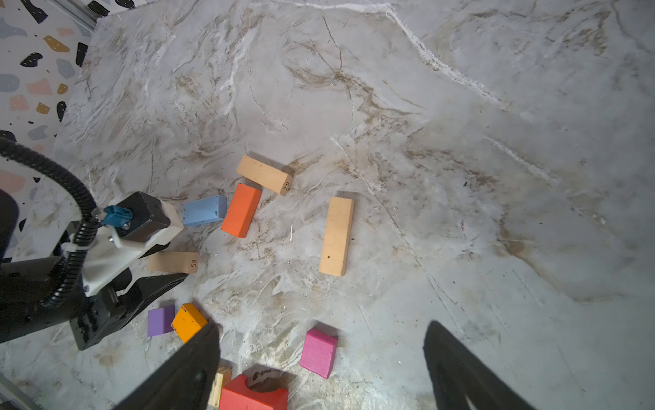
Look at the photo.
The purple cube @ (160,316), compared to the pink block @ (319,351), appears on the left side in the image.
Along the image's vertical axis, the purple cube @ (160,316) is displaced from the orange block @ (244,202) in this direction: down.
In image terms, the vertical direction the pink block @ (319,351) must move to reach the orange block @ (244,202) is up.
